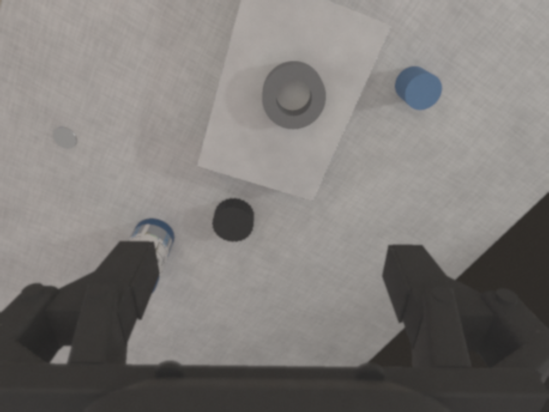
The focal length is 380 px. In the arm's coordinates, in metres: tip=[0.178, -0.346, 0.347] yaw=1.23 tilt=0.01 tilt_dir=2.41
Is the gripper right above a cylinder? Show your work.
Cylinder: pixel (418, 87)
Spot straight below the gripper: (272, 77)
Error right in the picture ≈ 0.137 m
Error up in the picture ≈ -0.012 m
Picture right, in the arm's axes = (cos(yaw), sin(yaw)) = (cos(1.23), sin(1.23)) = (0.334, 0.942)
Picture up, in the arm's axes = (-sin(yaw), cos(yaw)) = (-0.942, 0.334)
Move = error right * picture right + error up * picture up = 0.137 * (0.334, 0.942) + (-0.012) * (-0.942, 0.334) = (0.057, 0.125) m
Target = tip + move = (0.178, -0.346) + (0.057, 0.125) = (0.235, -0.221) m
Length of the move = sqrt(0.057^2 + 0.125^2) = 0.137 m
Lined up (within 0.02 m)? 0.137 >= 0.02, so no
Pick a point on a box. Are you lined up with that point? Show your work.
Box: pixel (245, 72)
Spot straight below the gripper: (272, 77)
Error right in the picture ≈ -0.025 m
Error up in the picture ≈ 0.001 m
Picture right, in the arm's axes = (cos(yaw), sin(yaw)) = (cos(1.23), sin(1.23)) = (0.334, 0.942)
Picture up, in the arm's axes = (-sin(yaw), cos(yaw)) = (-0.942, 0.334)
Move = error right * picture right + error up * picture up = -0.025 * (0.334, 0.942) + 0.001 * (-0.942, 0.334) = (-0.009, -0.023) m
Target = tip + move = (0.178, -0.346) + (-0.009, -0.023) = (0.169, -0.369) m
Length of the move = sqrt((-0.009)^2 + (-0.023)^2) = 0.025 m
Lined up (within 0.02 m)? 0.025 >= 0.02, so no
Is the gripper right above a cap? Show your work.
Cap: pixel (233, 220)
Spot straight below the gripper: (272, 77)
Error right in the picture ≈ -0.043 m
Error up in the picture ≈ -0.171 m
Picture right, in the arm's axes = (cos(yaw), sin(yaw)) = (cos(1.23), sin(1.23)) = (0.334, 0.942)
Picture up, in the arm's axes = (-sin(yaw), cos(yaw)) = (-0.942, 0.334)
Move = error right * picture right + error up * picture up = -0.043 * (0.334, 0.942) + (-0.171) * (-0.942, 0.334) = (0.147, -0.098) m
Target = tip + move = (0.178, -0.346) + (0.147, -0.098) = (0.325, -0.444) m
Length of the move = sqrt(0.147^2 + (-0.098)^2) = 0.177 m
Lined up (within 0.02 m)? 0.177 >= 0.02, so no
